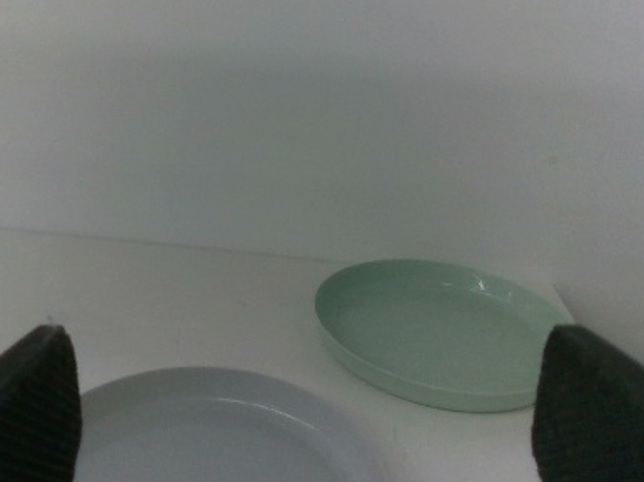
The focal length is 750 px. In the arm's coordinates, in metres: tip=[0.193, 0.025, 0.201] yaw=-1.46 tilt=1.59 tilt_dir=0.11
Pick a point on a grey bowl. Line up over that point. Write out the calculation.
Grey bowl: at (219, 424)
Going straight down, the gripper lands: below the image
Error right in the image ≈ -0.010 m
Error up in the image ≈ 0.262 m
Image right, in the arm's axes = (cos(yaw), sin(yaw)) = (cos(-1.46), sin(-1.46)) = (0.111, -0.994)
Image up, in the arm's axes = (-sin(yaw), cos(yaw)) = (0.994, 0.111)
Move = error right * image right + error up * image up = -0.010 * (0.111, -0.994) + 0.262 * (0.994, 0.111) = (0.259, 0.039) m
Target = tip + move = (0.193, 0.025) + (0.259, 0.039) = (0.452, 0.064) m
Length of the move = sqrt(0.259^2 + 0.039^2) = 0.262 m
Lined up before the move (within 0.02 m)? 0.262 >= 0.02, so no
